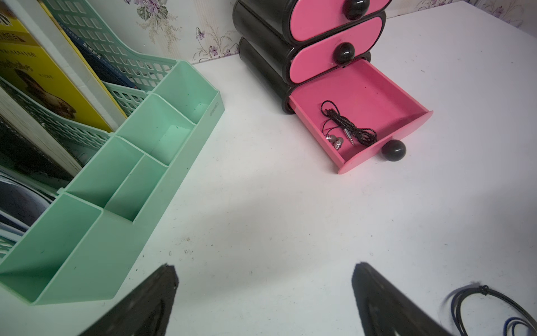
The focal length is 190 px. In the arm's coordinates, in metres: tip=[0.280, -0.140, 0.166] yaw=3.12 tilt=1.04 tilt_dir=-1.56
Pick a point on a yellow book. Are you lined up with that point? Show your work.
Yellow book: pixel (49, 78)
Where the gripper would land if lowered straight down: (272, 285)
Error right in the picture ≈ -0.300 m
Error up in the picture ≈ 0.227 m
Picture right, in the arm's axes = (cos(yaw), sin(yaw)) = (cos(3.12), sin(3.12)) = (-1.000, 0.022)
Picture up, in the arm's axes = (-sin(yaw), cos(yaw)) = (-0.022, -1.000)
Move = error right × picture right + error up × picture up = -0.300 × (-1.000, 0.022) + 0.227 × (-0.022, -1.000) = (0.295, -0.234) m
Target = tip + move = (0.280, -0.140) + (0.295, -0.234) = (0.575, -0.374) m
Length of the move = √(0.295² + (-0.234)²) = 0.377 m
Lined up (within 0.02 m)? 0.377 ≥ 0.02, so no
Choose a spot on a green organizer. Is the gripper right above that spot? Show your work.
Green organizer: pixel (70, 261)
Where the gripper would land if lowered straight down: (272, 285)
Error right in the picture ≈ -0.182 m
Error up in the picture ≈ 0.015 m
Picture right, in the arm's axes = (cos(yaw), sin(yaw)) = (cos(3.12), sin(3.12)) = (-1.000, 0.022)
Picture up, in the arm's axes = (-sin(yaw), cos(yaw)) = (-0.022, -1.000)
Move = error right × picture right + error up × picture up = -0.182 × (-1.000, 0.022) + 0.015 × (-0.022, -1.000) = (0.182, -0.019) m
Target = tip + move = (0.280, -0.140) + (0.182, -0.019) = (0.462, -0.159) m
Length of the move = √(0.182² + (-0.019)²) = 0.183 m
Lined up (within 0.02 m)? 0.183 ≥ 0.02, so no
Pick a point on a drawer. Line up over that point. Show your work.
Drawer: pixel (303, 21)
Where the gripper would land if lowered straight down: (272, 285)
Error right in the picture ≈ 0.048 m
Error up in the picture ≈ 0.253 m
Picture right, in the arm's axes = (cos(yaw), sin(yaw)) = (cos(3.12), sin(3.12)) = (-1.000, 0.022)
Picture up, in the arm's axes = (-sin(yaw), cos(yaw)) = (-0.022, -1.000)
Move = error right × picture right + error up × picture up = 0.048 × (-1.000, 0.022) + 0.253 × (-0.022, -1.000) = (-0.054, -0.252) m
Target = tip + move = (0.280, -0.140) + (-0.054, -0.252) = (0.226, -0.392) m
Length of the move = √((-0.054)² + (-0.252)²) = 0.258 m
Lined up already (within 0.02 m)? 0.258 ≥ 0.02, so no
